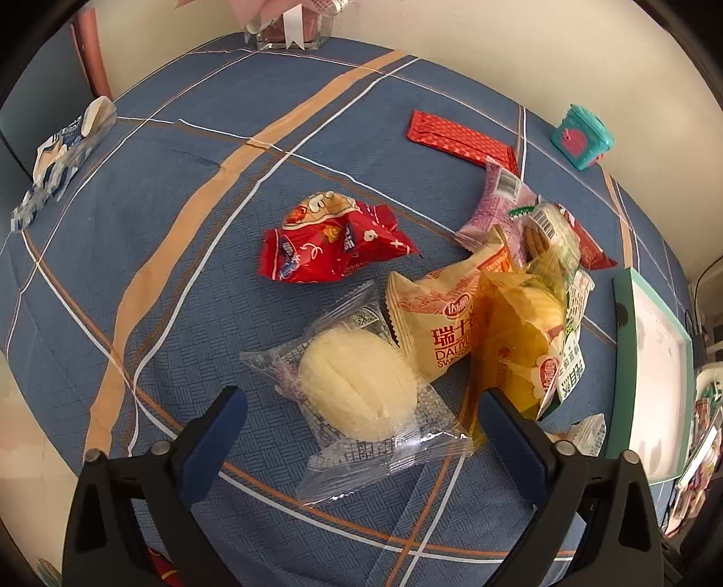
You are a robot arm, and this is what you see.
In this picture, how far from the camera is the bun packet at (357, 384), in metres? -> Approx. 0.108 m.
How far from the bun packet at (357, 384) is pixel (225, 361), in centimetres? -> Approx. 8.5 cm.
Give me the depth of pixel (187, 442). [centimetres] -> Approx. 6.4 cm.
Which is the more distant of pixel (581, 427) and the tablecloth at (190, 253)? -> The tablecloth at (190, 253).
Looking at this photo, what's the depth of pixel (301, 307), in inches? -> Approx. 6.4 in.
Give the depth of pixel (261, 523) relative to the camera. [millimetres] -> Approx. 115 mm.
